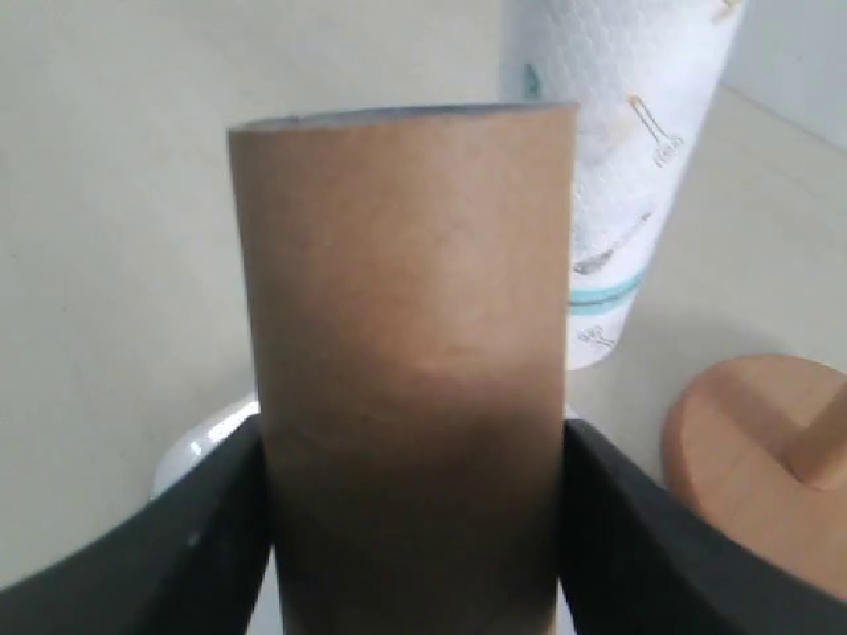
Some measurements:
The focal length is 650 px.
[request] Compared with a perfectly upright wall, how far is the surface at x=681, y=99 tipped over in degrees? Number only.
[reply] 1
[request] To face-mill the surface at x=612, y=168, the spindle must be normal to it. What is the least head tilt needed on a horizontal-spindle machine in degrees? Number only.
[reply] 1
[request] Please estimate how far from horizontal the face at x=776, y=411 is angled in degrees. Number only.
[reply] 2
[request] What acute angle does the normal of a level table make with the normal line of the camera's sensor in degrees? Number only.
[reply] 36
